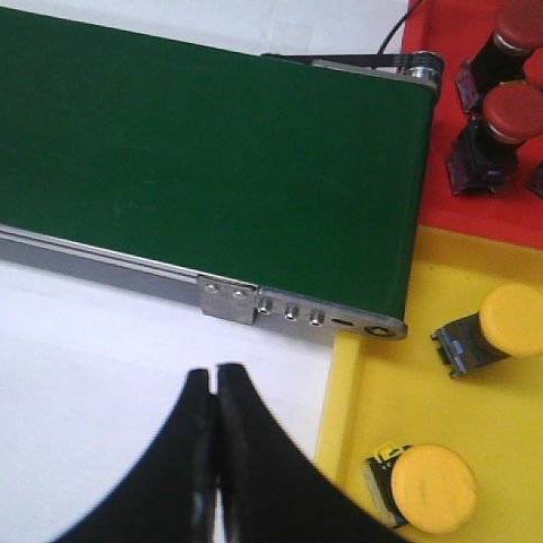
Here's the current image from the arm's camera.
Q1. If this photo were rotated 360 degrees, which side would the yellow tray @ [507, 415] be on, left or right?
(A) left
(B) right
A1. B

Q2. An arm moving in from the image's left side grabs the first object it reaches horizontally. Which is it, the yellow button @ [432, 480] or the red button @ [525, 22]?
(A) the yellow button
(B) the red button
A2. A

Q3. If I nudge the yellow button @ [432, 480] horizontally to increase its separation from the gripper, does it move left or right?
(A) left
(B) right
A3. B

Q4. If a gradient fades the image to black at its top edge, which of the red button @ [525, 22] or the yellow button @ [432, 480] would be dimmed more?
(A) the yellow button
(B) the red button
A4. B

Q5. If the red button @ [525, 22] were pushed to the right in the image, would it end up nearer the photo's centre?
(A) no
(B) yes
A5. A

Q6. Which way should a virtual pan shift the view, right or left, so that the yellow tray @ [507, 415] drifts toward the edge?
(A) right
(B) left
A6. B

